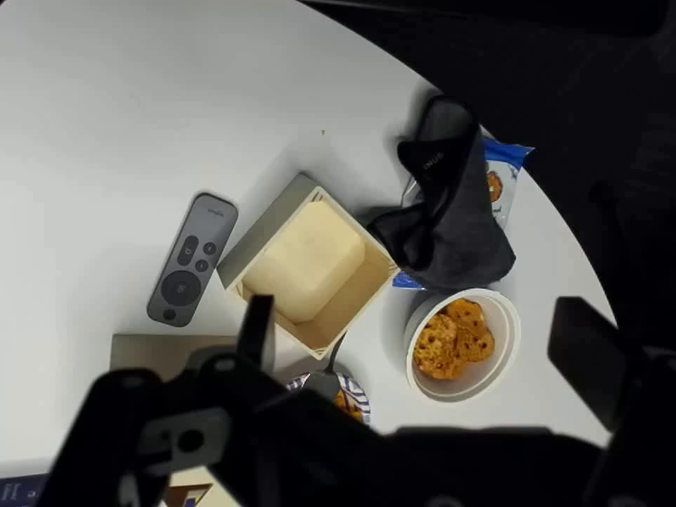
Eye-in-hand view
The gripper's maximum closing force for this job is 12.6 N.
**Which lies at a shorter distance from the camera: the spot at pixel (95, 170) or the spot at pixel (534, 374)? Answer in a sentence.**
Of the spot at pixel (95, 170) and the spot at pixel (534, 374), the lower depth value goes to the spot at pixel (95, 170).

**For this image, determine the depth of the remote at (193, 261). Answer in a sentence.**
In this image, the depth of the remote at (193, 261) is roughly 51.6 centimeters.

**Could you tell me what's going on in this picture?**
A robot gripper hovers over a white table holding a remote, an open box, a dark cloth, a snack packet and a white bowl of cookies.

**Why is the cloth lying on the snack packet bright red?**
The cloth isn't red; it's dark grey or black.

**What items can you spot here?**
Remote, open box, dark cloth, snack packet, cookies, bowls, table, gripper

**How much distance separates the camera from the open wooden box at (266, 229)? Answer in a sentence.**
The range from the camera to the open wooden box at (266, 229) is 50.4 centimeters.

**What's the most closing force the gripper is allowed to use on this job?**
The maximum closing force is 12.6 N.

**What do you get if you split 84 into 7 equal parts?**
12 in each part

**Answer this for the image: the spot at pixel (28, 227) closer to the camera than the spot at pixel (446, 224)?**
yes

